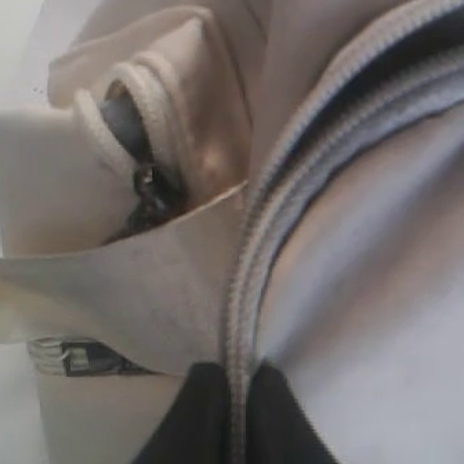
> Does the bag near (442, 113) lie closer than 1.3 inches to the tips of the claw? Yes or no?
no
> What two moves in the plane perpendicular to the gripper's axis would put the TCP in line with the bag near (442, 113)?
1.6 inches right, 1.9 inches up
